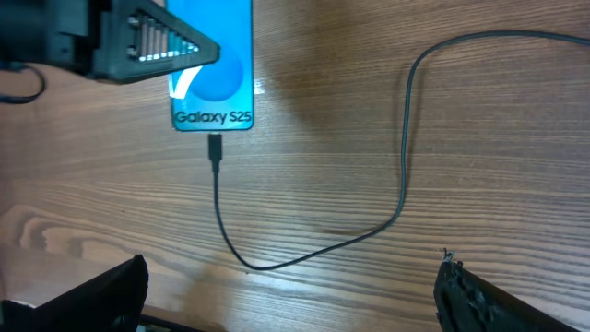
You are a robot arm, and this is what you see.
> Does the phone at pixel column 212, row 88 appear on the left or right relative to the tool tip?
left
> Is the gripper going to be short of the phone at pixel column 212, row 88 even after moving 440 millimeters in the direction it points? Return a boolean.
false
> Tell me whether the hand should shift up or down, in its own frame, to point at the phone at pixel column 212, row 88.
up
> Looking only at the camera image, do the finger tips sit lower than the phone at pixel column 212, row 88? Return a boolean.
true
